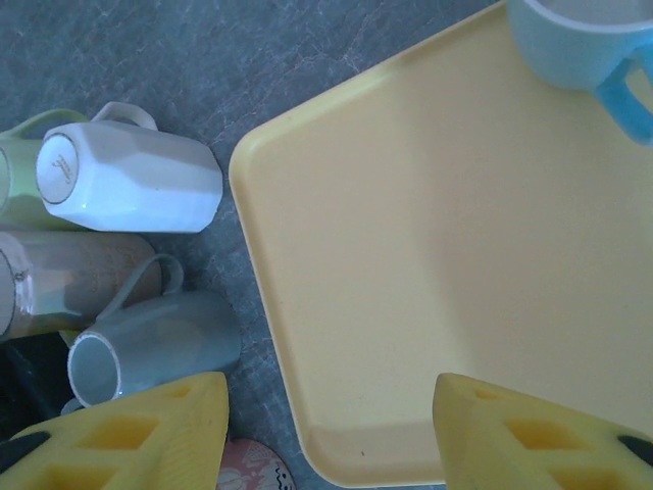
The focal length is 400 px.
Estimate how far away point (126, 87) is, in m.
0.385
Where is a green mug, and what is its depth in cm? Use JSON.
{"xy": [20, 168], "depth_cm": 29.2}
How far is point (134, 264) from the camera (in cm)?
34.3
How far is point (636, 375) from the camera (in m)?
0.215
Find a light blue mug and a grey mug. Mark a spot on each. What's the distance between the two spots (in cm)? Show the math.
Light blue mug: at (576, 46), depth ≈ 15.8 cm
Grey mug: at (154, 351), depth ≈ 26.3 cm
Gap in the image plane ≈ 26.3 cm
Depth gap = 26.3 - 15.8 = 10.5 cm
Straight-line distance = √(gap in the image plane² + depth gap²) = √(26.3² + 10.5²) = 28.3 cm
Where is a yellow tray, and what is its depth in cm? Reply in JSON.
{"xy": [429, 255], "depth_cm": 26.2}
